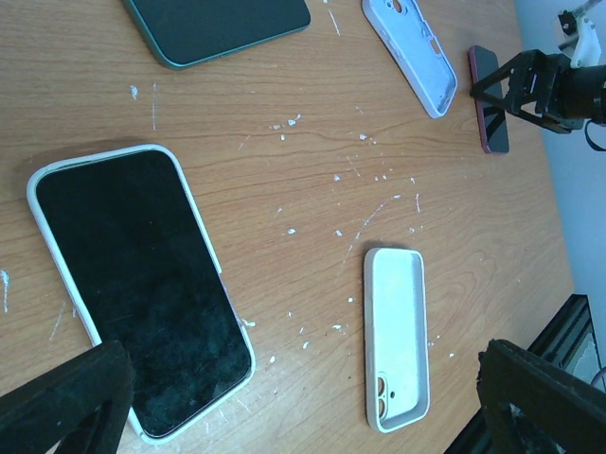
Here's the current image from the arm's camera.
### Provide the 3D position vector of the phone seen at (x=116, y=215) in the camera's frame, axes x right, y down, z forward, in inches.
(-3.7, -0.3, 7.5)

